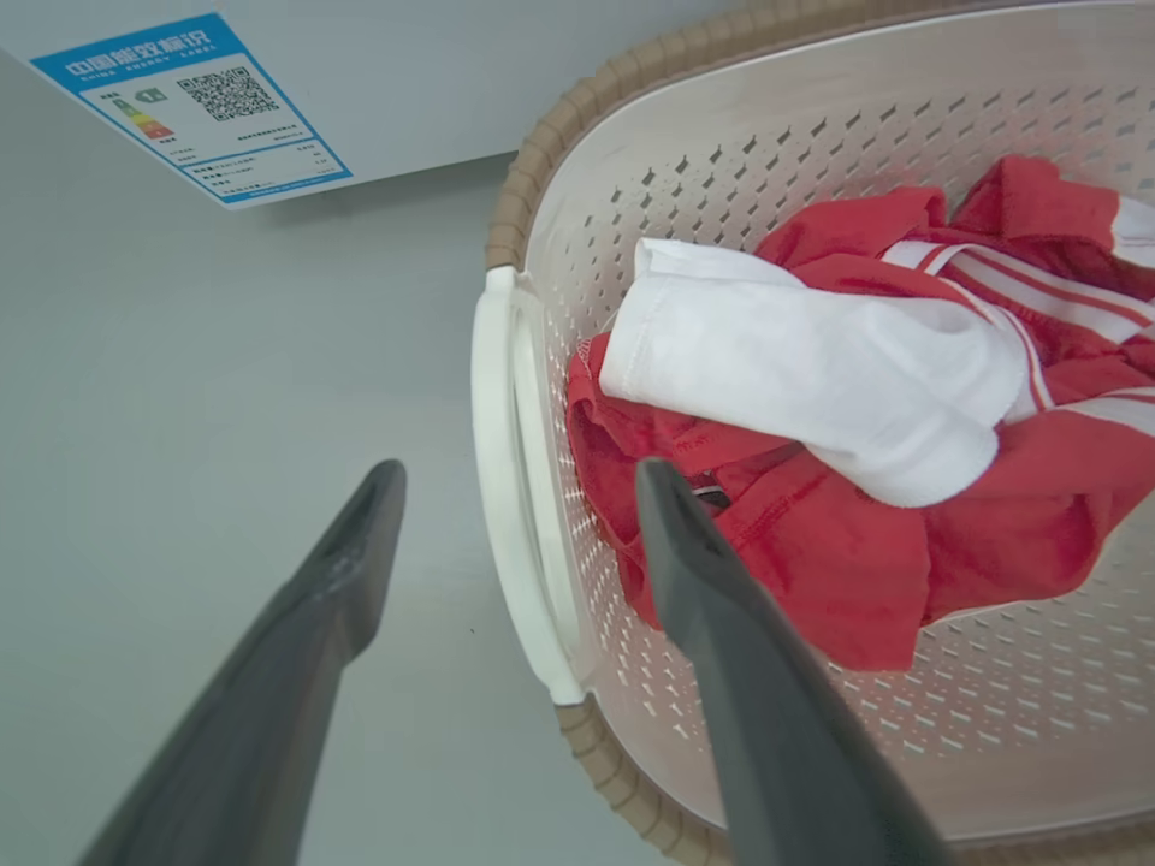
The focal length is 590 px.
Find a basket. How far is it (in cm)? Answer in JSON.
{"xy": [1077, 725], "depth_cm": 19.4}
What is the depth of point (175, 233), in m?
0.341
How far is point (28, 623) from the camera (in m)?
0.333
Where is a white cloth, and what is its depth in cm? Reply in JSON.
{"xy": [874, 377], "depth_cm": 18.9}
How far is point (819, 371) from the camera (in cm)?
19.4
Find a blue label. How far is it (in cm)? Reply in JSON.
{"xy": [167, 79], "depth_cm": 20.7}
